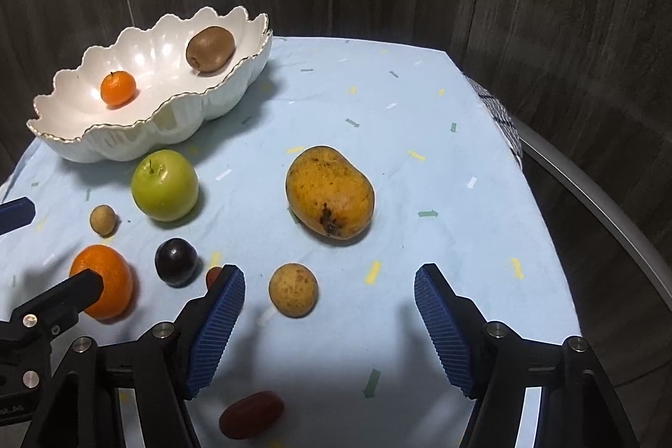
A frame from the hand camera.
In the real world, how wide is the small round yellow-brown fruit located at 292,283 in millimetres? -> 25
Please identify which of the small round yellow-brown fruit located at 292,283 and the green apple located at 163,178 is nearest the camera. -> small round yellow-brown fruit
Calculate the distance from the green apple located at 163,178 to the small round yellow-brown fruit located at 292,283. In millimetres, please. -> 105
